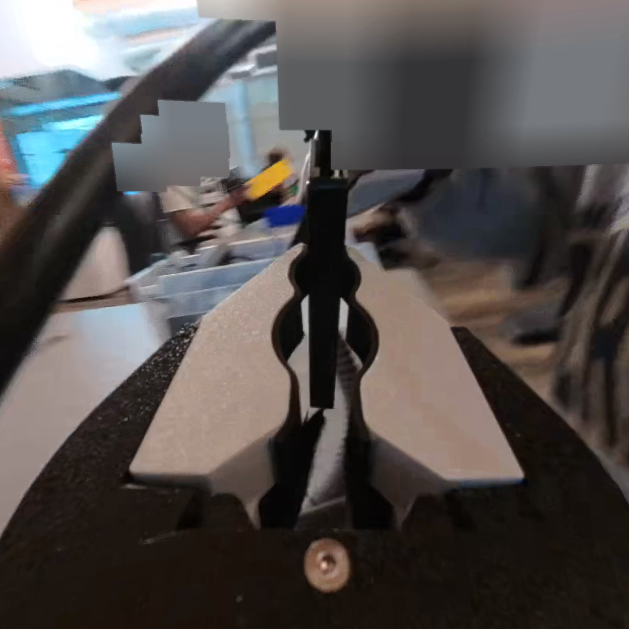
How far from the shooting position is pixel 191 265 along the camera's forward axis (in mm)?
606

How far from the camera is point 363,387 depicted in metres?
0.08

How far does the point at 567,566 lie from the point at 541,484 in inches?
0.45

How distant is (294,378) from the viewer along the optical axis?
8.3 centimetres

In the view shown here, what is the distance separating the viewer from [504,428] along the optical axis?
72 millimetres

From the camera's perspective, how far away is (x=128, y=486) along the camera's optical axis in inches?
2.55

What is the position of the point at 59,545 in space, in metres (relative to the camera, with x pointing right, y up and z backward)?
(-0.035, -0.032, -0.058)

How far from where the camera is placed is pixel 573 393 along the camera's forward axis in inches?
10.35

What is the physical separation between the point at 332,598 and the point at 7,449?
412 millimetres

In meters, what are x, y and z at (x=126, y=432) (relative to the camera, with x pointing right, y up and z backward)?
(-0.033, -0.020, -0.072)

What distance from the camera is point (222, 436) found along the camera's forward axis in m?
0.07

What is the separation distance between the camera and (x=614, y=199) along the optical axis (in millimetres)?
233

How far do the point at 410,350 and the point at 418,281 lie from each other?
23.48 inches

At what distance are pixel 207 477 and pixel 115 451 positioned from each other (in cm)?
1.7

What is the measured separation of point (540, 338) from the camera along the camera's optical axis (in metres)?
0.44

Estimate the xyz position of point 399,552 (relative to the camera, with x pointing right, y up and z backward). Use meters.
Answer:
(0.011, -0.030, -0.053)

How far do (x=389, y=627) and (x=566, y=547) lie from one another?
0.03 meters
